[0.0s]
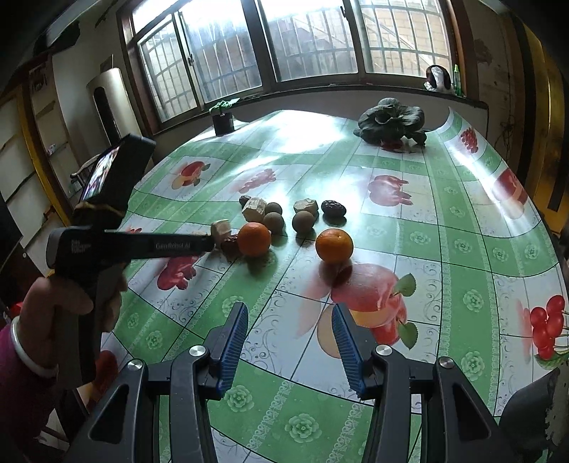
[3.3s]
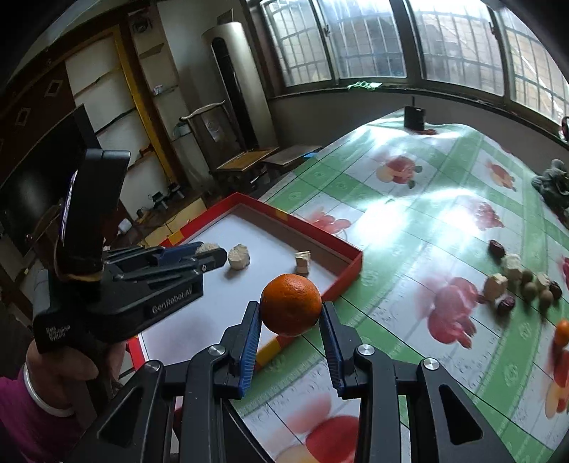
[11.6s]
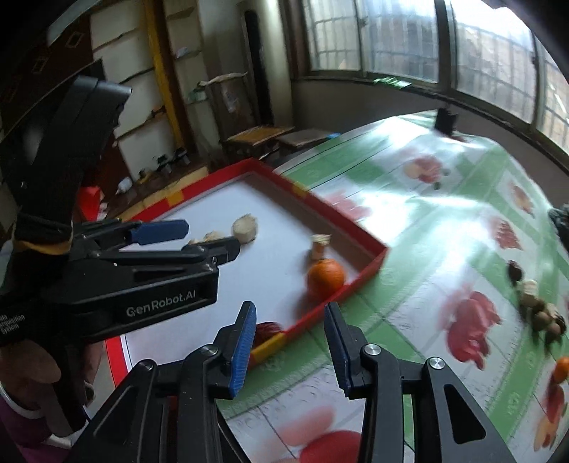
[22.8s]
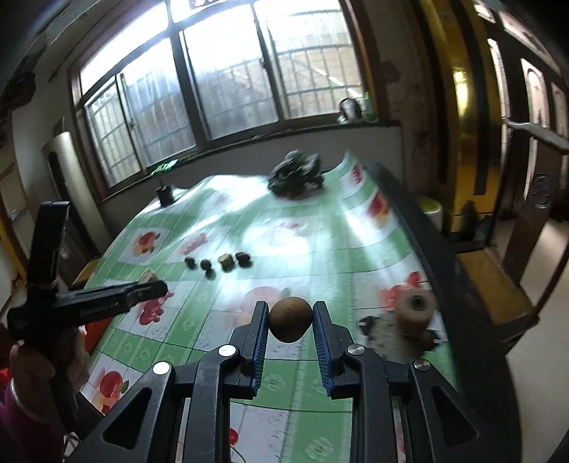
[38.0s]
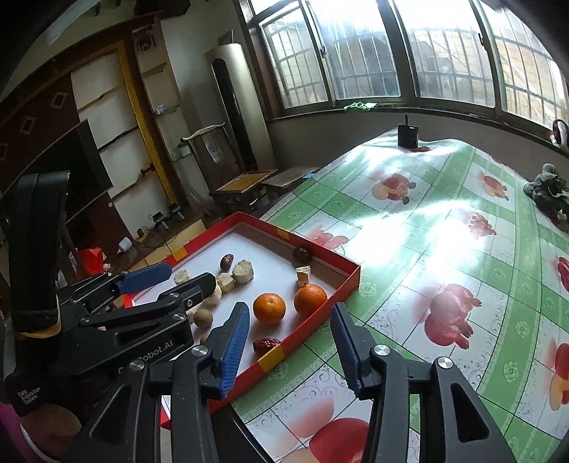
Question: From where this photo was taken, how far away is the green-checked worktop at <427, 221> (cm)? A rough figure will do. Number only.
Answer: 31

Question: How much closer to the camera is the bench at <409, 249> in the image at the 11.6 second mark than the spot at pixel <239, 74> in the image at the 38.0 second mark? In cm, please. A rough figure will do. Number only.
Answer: 116

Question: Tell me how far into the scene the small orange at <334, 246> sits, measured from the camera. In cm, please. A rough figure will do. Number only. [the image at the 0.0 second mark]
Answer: 18

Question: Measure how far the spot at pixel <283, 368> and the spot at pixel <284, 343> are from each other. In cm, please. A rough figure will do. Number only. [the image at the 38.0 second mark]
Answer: 3

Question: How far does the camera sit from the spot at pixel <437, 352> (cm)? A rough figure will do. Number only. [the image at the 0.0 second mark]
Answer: 12

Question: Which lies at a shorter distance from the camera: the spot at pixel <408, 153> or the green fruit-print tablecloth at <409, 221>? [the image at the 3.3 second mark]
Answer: green fruit-print tablecloth at <409, 221>

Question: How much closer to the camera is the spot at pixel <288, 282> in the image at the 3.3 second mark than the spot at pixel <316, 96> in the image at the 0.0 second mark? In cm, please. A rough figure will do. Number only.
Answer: 94

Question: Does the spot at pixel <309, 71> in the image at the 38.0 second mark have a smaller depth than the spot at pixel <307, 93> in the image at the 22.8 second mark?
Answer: No.

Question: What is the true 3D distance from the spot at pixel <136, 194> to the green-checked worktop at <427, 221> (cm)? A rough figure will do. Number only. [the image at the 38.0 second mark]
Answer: 209

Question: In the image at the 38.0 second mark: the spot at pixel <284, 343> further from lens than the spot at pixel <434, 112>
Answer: No.

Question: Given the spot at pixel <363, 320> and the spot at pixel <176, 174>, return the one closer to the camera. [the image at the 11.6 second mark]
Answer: spot at pixel <363, 320>

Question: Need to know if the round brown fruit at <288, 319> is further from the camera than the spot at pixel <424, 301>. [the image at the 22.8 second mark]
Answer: No.

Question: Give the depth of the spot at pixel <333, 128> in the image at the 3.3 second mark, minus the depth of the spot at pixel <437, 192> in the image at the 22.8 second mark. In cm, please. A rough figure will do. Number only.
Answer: 24

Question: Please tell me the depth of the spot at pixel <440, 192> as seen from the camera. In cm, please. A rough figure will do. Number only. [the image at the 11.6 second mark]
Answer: 28

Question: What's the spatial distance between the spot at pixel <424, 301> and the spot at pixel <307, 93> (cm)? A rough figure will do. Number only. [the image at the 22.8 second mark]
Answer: 165

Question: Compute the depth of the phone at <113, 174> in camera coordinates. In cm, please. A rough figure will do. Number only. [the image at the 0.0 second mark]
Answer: 11

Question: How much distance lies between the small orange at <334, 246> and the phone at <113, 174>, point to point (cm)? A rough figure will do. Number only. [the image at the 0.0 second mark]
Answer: 18

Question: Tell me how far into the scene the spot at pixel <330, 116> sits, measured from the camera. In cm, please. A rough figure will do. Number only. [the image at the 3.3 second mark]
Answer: 143

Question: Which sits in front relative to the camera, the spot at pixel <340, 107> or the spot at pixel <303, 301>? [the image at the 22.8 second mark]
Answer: spot at pixel <303, 301>

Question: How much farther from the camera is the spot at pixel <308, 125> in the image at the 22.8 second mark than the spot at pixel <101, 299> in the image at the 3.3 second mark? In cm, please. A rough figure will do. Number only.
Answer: 121

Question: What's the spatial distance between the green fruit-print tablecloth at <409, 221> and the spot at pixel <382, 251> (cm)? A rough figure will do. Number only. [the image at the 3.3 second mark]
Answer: 8

